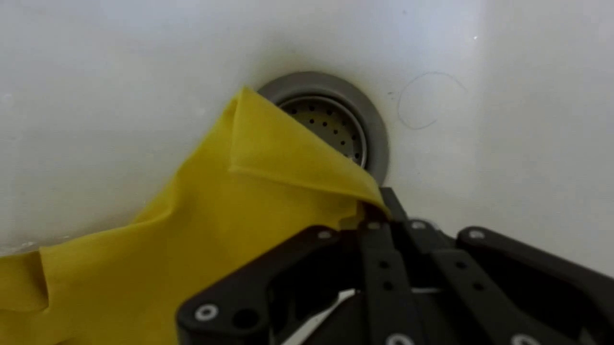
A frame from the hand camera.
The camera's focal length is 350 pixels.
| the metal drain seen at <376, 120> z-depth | 9.9 inches |
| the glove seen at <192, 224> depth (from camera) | 8.0 inches |
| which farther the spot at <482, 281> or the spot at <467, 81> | the spot at <467, 81> |
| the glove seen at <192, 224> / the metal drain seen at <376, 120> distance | 5.6 inches |
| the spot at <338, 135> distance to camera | 9.9 inches |
